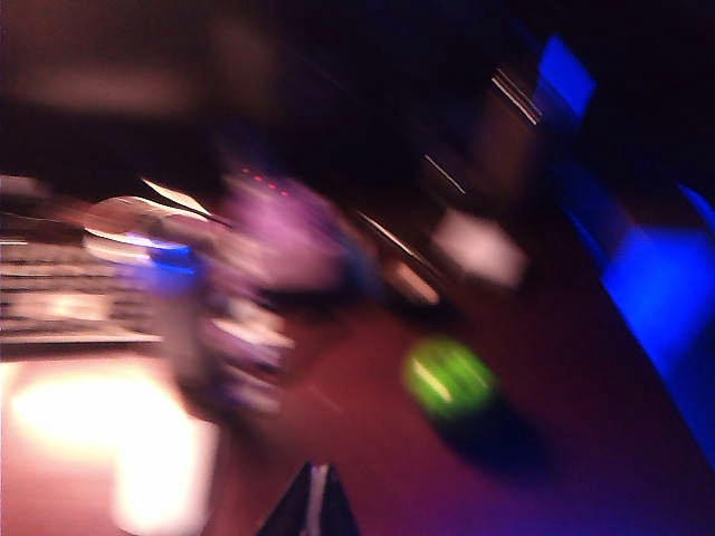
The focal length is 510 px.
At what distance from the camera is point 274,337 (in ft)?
1.967

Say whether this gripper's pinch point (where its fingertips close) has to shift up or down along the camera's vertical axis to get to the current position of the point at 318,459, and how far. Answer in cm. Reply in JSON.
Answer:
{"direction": "down", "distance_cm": 14.7}

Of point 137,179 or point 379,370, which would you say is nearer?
point 379,370

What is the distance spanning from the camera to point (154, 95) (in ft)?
2.497

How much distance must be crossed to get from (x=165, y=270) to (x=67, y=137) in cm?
45.9

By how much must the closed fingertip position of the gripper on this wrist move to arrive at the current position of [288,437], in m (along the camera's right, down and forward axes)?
(-0.069, 0.131, 0.416)

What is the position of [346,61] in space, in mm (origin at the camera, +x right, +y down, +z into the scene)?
(-33, -343, 840)

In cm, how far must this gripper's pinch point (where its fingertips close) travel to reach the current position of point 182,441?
44.9

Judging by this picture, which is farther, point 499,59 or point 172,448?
point 499,59

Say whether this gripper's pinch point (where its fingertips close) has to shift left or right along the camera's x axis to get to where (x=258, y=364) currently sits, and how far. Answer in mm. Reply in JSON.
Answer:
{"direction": "left", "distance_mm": 112}

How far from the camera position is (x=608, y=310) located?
26.12 inches

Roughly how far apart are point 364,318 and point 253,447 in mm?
205

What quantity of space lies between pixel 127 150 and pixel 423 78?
49.0 cm

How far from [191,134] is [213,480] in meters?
0.554

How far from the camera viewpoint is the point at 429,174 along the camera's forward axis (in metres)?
0.838

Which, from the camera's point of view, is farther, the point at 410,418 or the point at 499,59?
the point at 499,59

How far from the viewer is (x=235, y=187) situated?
0.820 meters

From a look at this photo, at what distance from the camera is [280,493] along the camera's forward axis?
1.542ft

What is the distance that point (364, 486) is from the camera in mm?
478

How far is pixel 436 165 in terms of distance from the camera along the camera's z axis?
2.700 feet

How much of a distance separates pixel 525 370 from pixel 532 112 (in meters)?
0.368

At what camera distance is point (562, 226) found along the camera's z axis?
0.801 metres

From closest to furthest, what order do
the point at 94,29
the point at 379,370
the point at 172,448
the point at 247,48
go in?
the point at 172,448, the point at 379,370, the point at 94,29, the point at 247,48

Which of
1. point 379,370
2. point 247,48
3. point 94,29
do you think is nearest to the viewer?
point 379,370

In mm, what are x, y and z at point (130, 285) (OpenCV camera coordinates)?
(-288, 19, 618)

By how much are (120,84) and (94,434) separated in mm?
495

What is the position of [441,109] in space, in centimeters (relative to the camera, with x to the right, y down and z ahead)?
(12.5, -26.6, 84.8)
